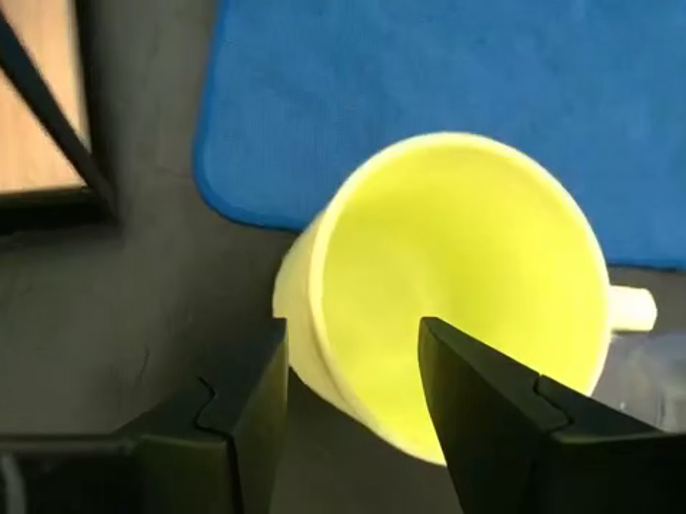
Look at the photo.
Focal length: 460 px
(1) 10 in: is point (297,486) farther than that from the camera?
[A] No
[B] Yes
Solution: [A] No
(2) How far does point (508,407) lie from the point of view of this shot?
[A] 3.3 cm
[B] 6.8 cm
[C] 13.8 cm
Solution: [B] 6.8 cm
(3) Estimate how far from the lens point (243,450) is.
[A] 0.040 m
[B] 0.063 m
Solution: [B] 0.063 m
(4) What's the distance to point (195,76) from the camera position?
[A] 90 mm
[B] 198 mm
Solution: [B] 198 mm
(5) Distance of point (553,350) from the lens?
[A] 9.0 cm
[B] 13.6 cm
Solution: [B] 13.6 cm
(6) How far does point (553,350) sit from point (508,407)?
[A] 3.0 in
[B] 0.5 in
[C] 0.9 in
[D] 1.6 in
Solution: [A] 3.0 in
